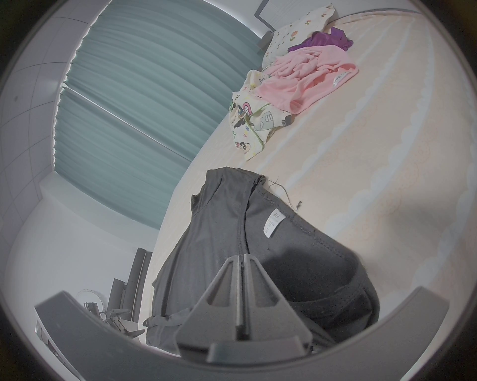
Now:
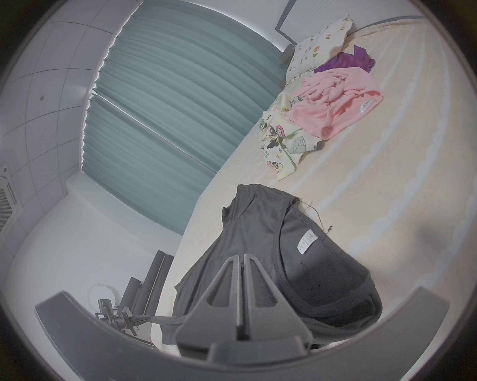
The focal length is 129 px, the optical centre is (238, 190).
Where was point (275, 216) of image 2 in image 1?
[240, 198]
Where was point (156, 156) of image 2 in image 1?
[127, 148]
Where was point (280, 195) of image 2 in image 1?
[245, 175]
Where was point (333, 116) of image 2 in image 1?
[303, 90]
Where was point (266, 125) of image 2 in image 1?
[235, 105]
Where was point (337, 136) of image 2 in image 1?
[307, 109]
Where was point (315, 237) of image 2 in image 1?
[282, 217]
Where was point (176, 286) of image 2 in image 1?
[153, 283]
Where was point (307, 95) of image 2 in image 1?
[278, 72]
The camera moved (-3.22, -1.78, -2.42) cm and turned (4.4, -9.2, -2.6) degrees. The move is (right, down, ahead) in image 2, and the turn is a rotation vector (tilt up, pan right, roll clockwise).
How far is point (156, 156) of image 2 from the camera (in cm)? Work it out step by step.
Match in image 1: (127, 148)
Lens distortion: too large to triangulate
Depth by eye ≈ 160.5 cm
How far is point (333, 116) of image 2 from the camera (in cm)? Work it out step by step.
Match in image 1: (303, 90)
Lens distortion: too large to triangulate
Depth by eye ≈ 20.1 cm
